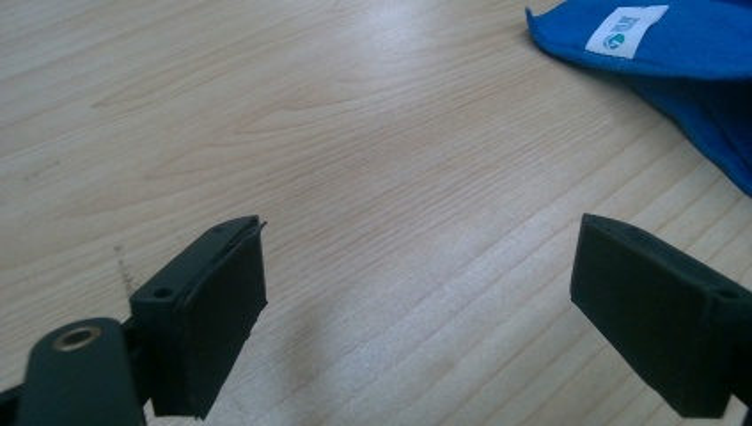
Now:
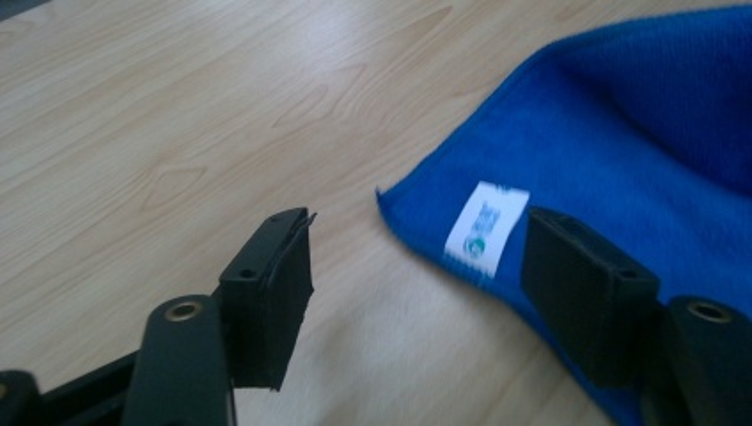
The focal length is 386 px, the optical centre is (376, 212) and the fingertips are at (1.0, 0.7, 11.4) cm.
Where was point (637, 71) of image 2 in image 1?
out of view
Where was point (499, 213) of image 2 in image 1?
[638, 19]
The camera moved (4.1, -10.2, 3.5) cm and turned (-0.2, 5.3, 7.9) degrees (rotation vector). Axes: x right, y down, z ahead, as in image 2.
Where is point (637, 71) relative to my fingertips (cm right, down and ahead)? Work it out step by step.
Same point in image 1: out of view, so can't triangulate
Depth ≈ 16.1 cm
Right of the camera ≈ 11.0 cm
Down from the camera ≈ -6.0 cm
From the fingertips = (right, down, depth) - fingertips = (11.0, -6.0, 16.1) - (1.0, 0.7, 11.4) = (10.0, -6.7, 4.7) cm
Would closing now pinch that exact spot? no
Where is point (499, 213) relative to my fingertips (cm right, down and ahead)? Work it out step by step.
Same point in image 1: (638, 19)
Lens distortion: small
Corrected for the turn = (638, 19) rotated by (0.2, -5.3, -7.9) degrees = (562, -3)
Shift in y = -3 - 213 = -216 px
Pixels from centre = -3 - 212 = -215 px
Depth = (focal length * move down - pixels from centre * move ahead) / shift = (386 * (-10.2) - (-215) * 3.5) / (-216) = (-3937.2 - (-752.5)) / (-216) = -3184.7 / (-216) = 14.7 cm
Right of the camera = (x - centre x) * depth / focal length = (499 - 376) * 14.7 / 386 = 4.7 cm
Down from the camera = (y - centre y) * depth / focal length = (213 - 212) * 14.7 / 386 = 0.0 cm
From the fingertips = (right, down, depth) - fingertips = (4.7, 0.0, 14.7) - (1.0, 0.7, 11.4) = (3.7, -0.7, 3.3) cm
Would closing now pinch that exact spot? no
